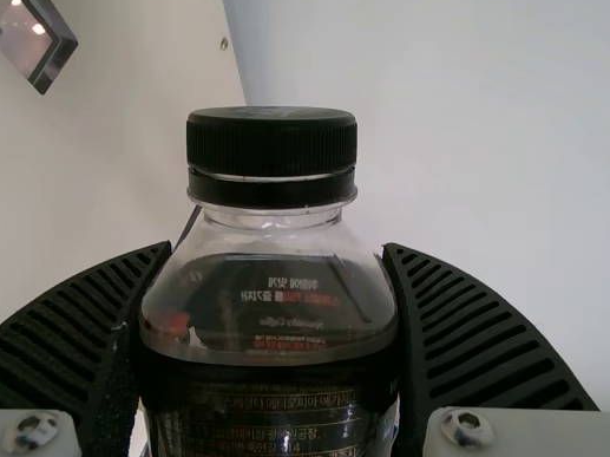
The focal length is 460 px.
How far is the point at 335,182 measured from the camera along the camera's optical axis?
0.10 m

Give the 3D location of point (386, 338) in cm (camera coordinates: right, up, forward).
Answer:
(1.6, -2.2, 9.3)

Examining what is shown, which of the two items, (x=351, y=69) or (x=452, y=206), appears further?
(x=452, y=206)

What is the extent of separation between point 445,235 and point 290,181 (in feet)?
2.41

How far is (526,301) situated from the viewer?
0.88 meters

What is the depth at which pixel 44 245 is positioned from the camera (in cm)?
39.1

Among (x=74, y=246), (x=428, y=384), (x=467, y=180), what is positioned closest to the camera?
(x=428, y=384)

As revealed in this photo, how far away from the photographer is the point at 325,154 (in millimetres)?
95

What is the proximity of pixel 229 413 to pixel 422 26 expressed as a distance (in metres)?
0.54

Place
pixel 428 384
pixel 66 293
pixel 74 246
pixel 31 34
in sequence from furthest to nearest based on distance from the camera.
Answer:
pixel 74 246 → pixel 31 34 → pixel 66 293 → pixel 428 384

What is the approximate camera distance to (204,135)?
94 millimetres

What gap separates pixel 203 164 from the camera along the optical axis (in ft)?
0.32

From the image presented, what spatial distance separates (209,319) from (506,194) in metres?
0.68

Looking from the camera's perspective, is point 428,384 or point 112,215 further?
point 112,215

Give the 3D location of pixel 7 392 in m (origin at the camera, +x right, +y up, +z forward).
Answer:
(-0.050, -0.028, 0.076)

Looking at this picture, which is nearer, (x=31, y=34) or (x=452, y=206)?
(x=31, y=34)

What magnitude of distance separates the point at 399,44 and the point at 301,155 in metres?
0.52

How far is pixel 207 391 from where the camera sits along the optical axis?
84 millimetres

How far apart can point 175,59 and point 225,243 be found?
0.45m

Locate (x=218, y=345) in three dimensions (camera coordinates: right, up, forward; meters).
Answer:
(-0.016, -0.022, 0.085)

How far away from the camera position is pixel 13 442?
0.211 feet

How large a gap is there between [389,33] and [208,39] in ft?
0.70

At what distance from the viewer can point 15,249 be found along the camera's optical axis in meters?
0.36
